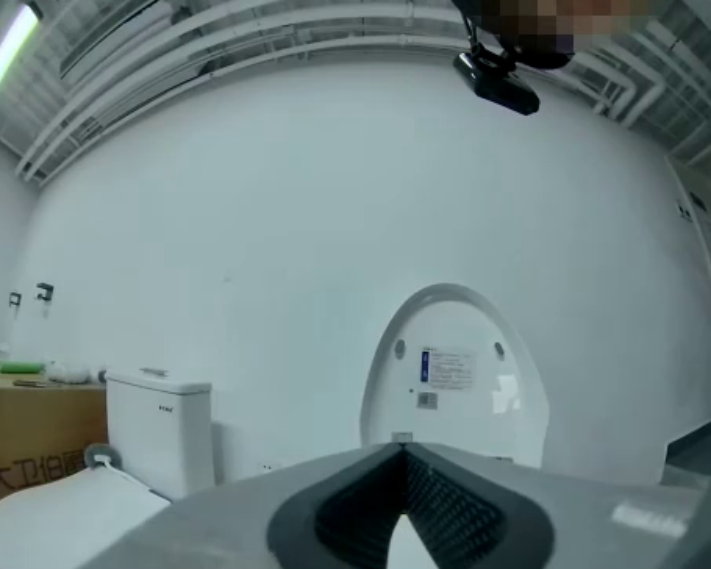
(1) For this image, determine the depth of the raised lid at column 453, row 379. In mm, please. Return JSON.
Solution: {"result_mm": 496}
(2) What's the range from the camera to the point at column 563, row 174? In mm, please. Return JSON.
Solution: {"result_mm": 788}
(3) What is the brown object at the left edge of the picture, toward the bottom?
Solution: It is a cardboard box with dark writing on it.
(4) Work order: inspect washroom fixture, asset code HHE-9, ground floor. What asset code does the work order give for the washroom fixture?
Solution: The asset code is HHE-9.
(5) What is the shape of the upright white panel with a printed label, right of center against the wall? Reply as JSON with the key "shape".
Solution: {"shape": "oval"}
(6) distance the point at column 563, row 174 and the raised lid at column 453, row 379
In mm, please. Return JSON.
Solution: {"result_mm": 1056}
(7) How far away does the point at column 342, row 200 sit from the point where this was shot? In mm, please. Return JSON.
Solution: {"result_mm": 819}
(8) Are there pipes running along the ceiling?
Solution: Yes, several pipes run along the ceiling.
